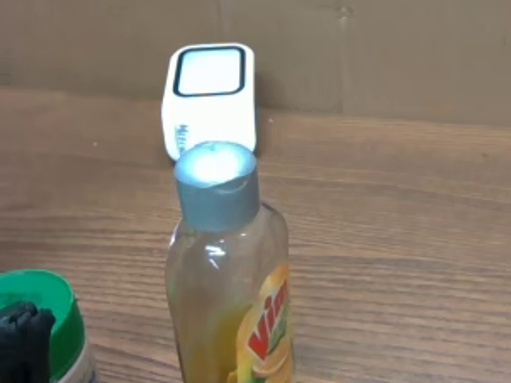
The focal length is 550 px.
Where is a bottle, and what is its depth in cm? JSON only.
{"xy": [228, 268], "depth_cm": 21.1}
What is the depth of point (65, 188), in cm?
51.2
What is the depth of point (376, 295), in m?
0.374
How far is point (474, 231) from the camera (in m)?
0.440
